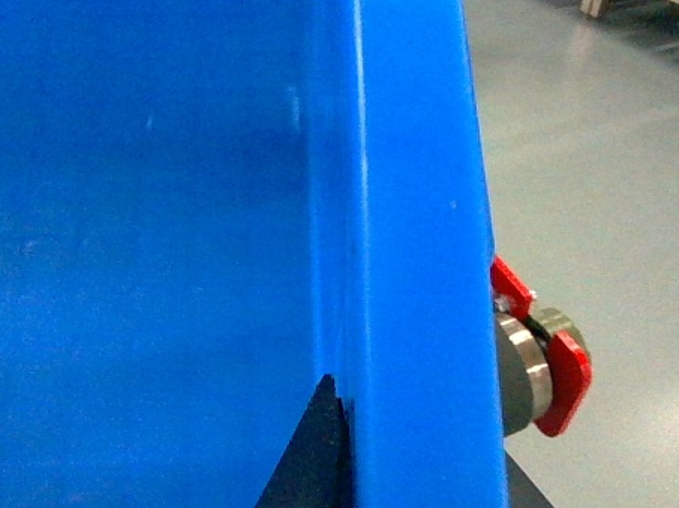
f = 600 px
- Tell me how far into the scene the spot at pixel (189, 218) sits, measured from the camera.
(A) 0.08 metres (B) 0.23 metres (C) 0.16 metres (D) 0.12 metres
- B
- What's the range from the camera to the spot at pixel (288, 53)?
(A) 0.42 metres (B) 0.25 metres (C) 0.71 metres
- B
- What's the camera's distance to the spot at pixel (264, 274)?
(A) 1.01 metres (B) 0.23 metres (C) 0.37 metres (D) 0.61 metres
- B
- Distance between the spot at pixel (87, 265) and the spot at pixel (189, 218) please
(A) 0.04 metres (B) 0.03 metres
- A
- How far is the spot at pixel (394, 113) from me, looking through this camera?
(A) 0.07 metres (B) 0.16 metres
- A
- Which one's nearer, the spot at pixel (87, 265) or the spot at pixel (426, 225)?
(A) the spot at pixel (87, 265) (B) the spot at pixel (426, 225)
- B
